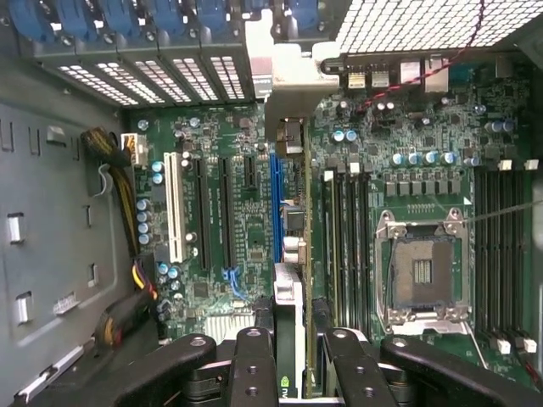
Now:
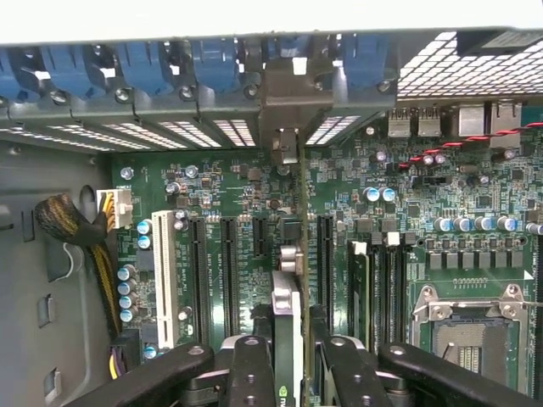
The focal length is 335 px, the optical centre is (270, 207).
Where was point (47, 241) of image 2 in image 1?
[87, 166]
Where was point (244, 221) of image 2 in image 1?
[237, 161]
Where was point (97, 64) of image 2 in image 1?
[135, 13]
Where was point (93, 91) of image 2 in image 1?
[132, 32]
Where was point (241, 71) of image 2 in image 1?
[228, 19]
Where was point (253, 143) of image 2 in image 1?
[242, 94]
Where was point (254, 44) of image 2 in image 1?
[236, 3]
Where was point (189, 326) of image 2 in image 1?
[195, 248]
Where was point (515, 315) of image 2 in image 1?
[456, 231]
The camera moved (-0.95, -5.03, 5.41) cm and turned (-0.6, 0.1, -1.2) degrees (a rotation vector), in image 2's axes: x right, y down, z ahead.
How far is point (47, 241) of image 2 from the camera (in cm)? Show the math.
In image 1: (87, 166)
Lens distortion: small
With the camera's turn undone = (87, 166) rotated by (0.6, -0.1, 1.2) degrees = (87, 159)
Parallax in y = 159 − 241 = -82 px
Pixels from centre = 159 − 207 = -48 px
Depth = (focal length × move down − pixels from centre × move ahead) / parallax = (335 × (-5.03) − (-48) × 5.41) / (-82) = (-1685.05 − (-259.68)) / (-82) = -1425.37 / (-82) = 17.4 cm
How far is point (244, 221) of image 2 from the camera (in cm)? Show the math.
In image 1: (237, 161)
Lens distortion: small
With the camera's turn undone = (237, 161) rotated by (0.6, -0.1, 1.2) degrees = (237, 157)
Parallax in y = 157 − 221 = -64 px
Pixels from centre = 157 − 207 = -50 px
Depth = (focal length × move down − pixels from centre × move ahead) / parallax = (335 × (-5.03) − (-50) × 5.41) / (-64) = (-1685.05 − (-270.5)) / (-64) = -1414.55 / (-64) = 22.1 cm
